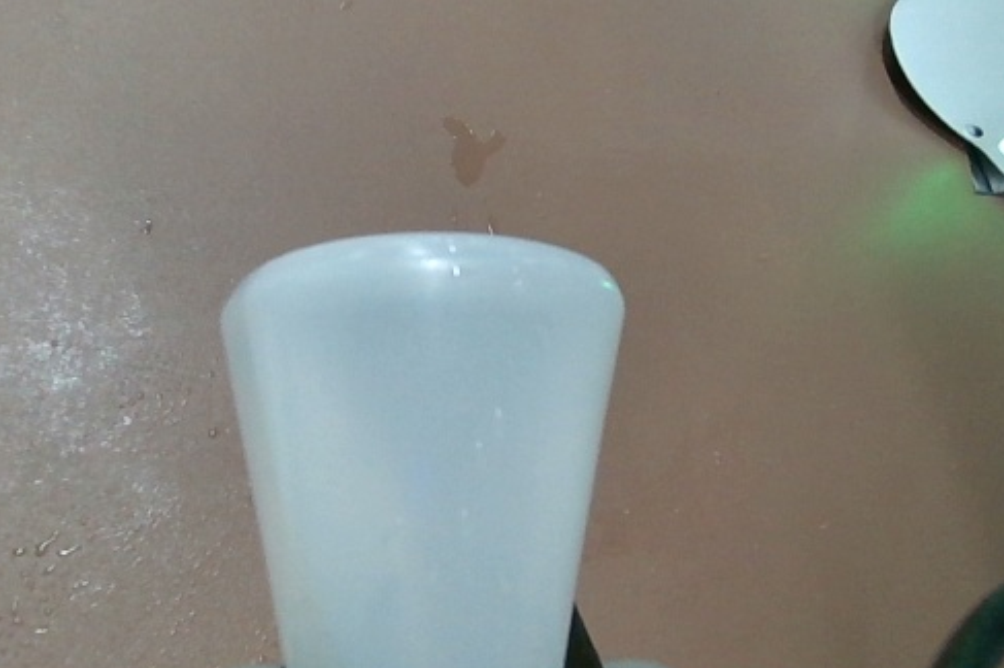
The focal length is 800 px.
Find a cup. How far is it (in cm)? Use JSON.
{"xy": [423, 378], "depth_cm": 10.8}
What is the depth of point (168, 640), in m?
0.270
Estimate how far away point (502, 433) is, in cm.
11.1
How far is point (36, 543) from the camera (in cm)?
26.8
